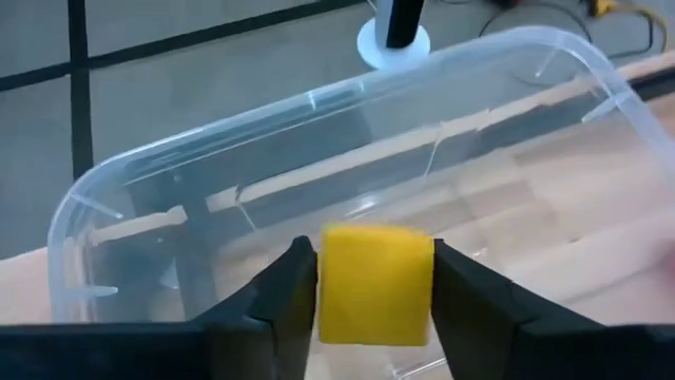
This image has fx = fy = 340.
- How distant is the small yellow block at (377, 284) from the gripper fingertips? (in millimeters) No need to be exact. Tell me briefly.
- Looks like 22 millimetres.
